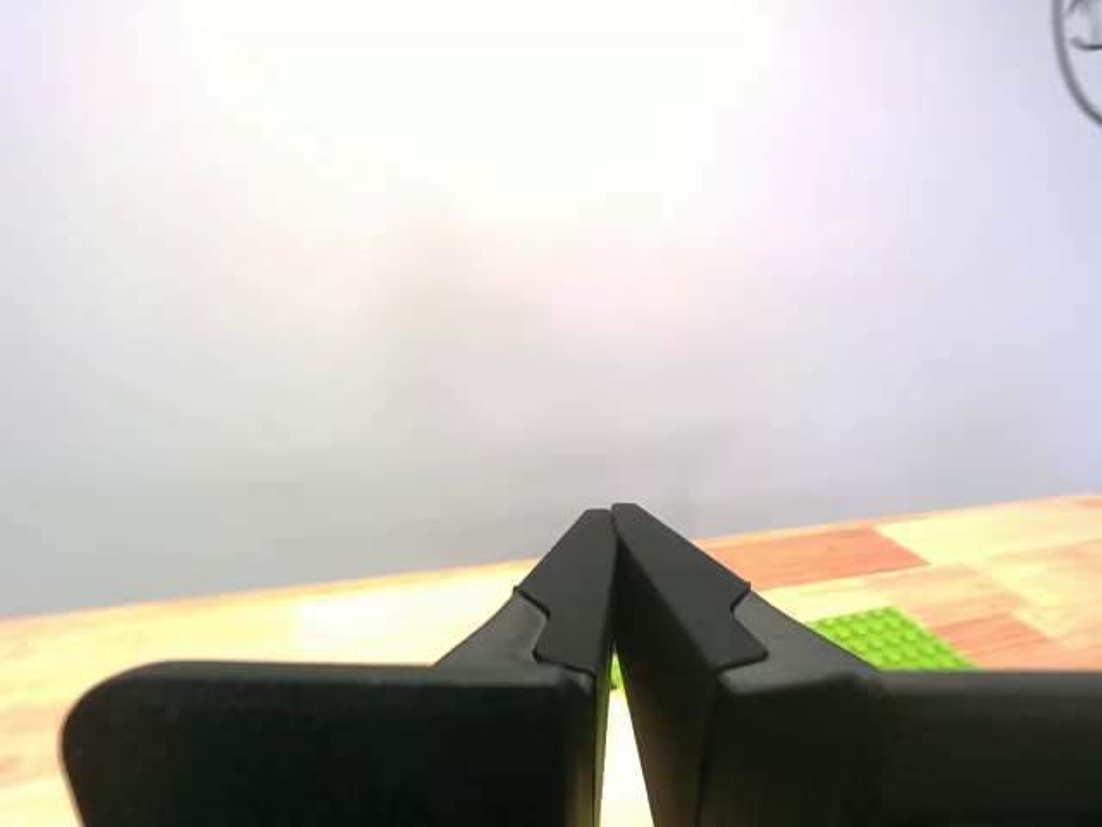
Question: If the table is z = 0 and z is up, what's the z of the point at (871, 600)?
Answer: roughly 0.0 cm

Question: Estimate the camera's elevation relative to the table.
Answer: roughly 27.4 cm

